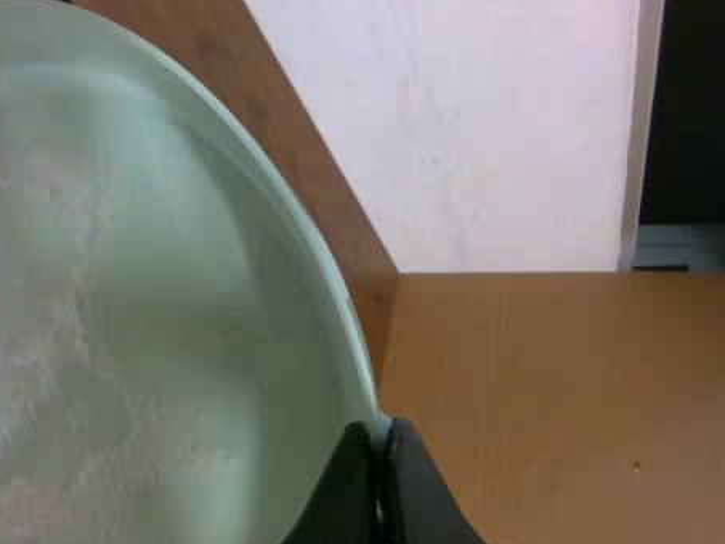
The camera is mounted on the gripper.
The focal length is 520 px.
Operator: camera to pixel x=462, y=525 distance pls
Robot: 2.3 in
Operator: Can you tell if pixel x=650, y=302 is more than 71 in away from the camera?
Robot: no
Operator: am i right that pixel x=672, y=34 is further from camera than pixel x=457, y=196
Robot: no
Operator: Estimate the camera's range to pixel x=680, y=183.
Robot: 26.1 in
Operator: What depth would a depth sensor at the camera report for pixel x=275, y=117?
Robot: 22.3 in
